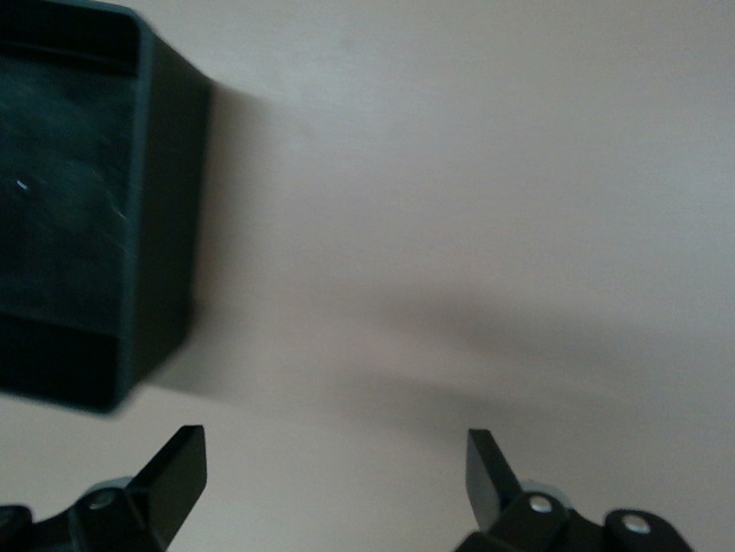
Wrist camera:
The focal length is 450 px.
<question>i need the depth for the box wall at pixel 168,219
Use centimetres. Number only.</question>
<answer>29.1</answer>
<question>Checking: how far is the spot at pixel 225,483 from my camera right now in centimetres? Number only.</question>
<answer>38.8</answer>
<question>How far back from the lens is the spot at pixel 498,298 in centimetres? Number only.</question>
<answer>33.7</answer>
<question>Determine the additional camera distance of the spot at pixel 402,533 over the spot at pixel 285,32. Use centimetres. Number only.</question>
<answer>5.4</answer>
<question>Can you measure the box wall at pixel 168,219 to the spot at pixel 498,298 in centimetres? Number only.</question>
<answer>24.1</answer>
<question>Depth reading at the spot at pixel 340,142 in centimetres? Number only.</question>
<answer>33.1</answer>
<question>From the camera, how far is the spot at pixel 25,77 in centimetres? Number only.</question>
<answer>34.5</answer>
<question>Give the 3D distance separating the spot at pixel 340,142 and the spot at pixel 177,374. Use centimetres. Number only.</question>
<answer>23.6</answer>
